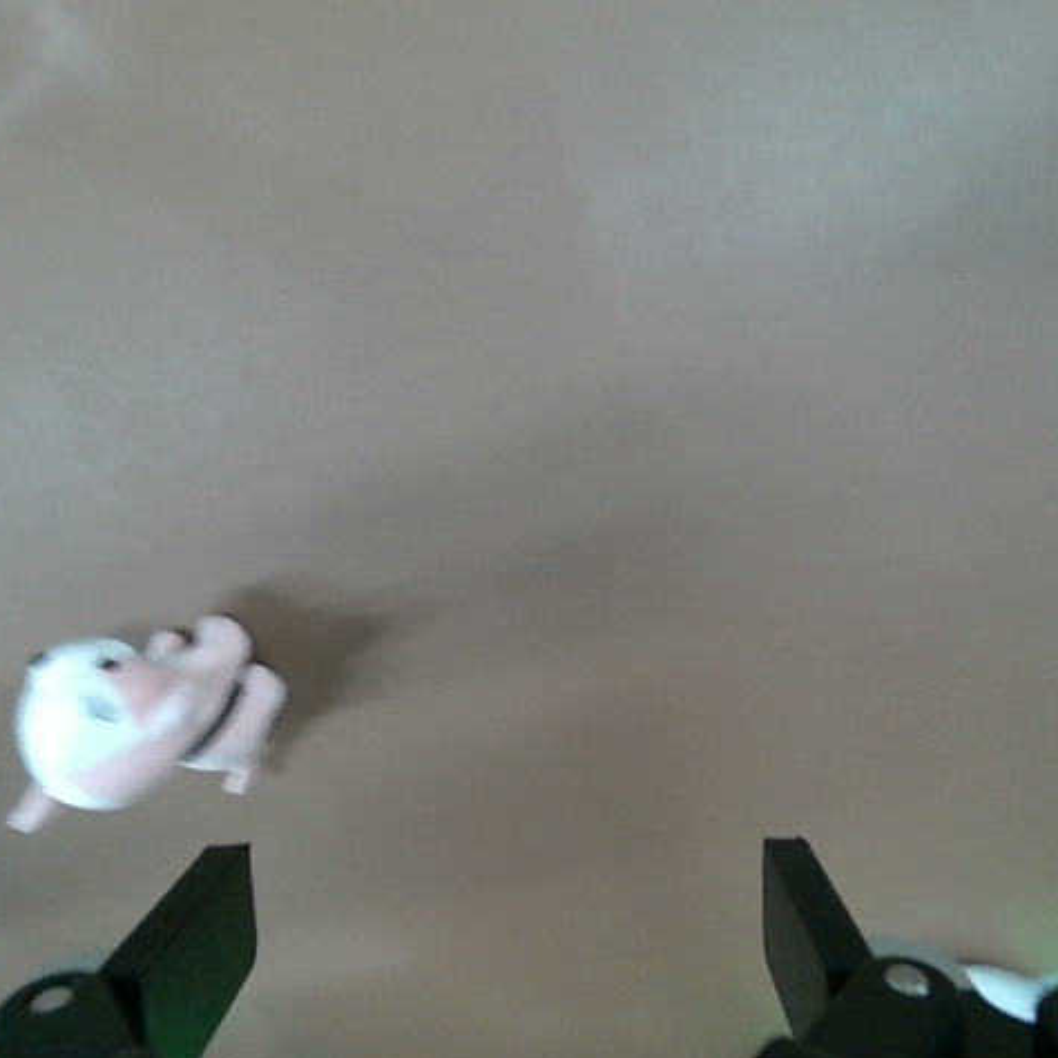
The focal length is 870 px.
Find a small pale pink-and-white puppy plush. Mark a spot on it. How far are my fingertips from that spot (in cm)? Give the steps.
Where the fingertips would meet: pixel (508, 853), depth ≈ 16.4 cm
Small pale pink-and-white puppy plush: pixel (110, 719), depth ≈ 55.6 cm
Ahead = object depth - fingertip depth = 55.6 - 16.4 = 39.2 cm
Right of the fingertips ≈ -28.4 cm
Down from the fingertips ≈ 5.7 cm
Distance = √(ahead² + right² + down²) = √(39.2² + (-28.4)² + 5.7²) = 48.7 cm
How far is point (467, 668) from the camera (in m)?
0.677
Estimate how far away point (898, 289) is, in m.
0.550
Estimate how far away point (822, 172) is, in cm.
53.6
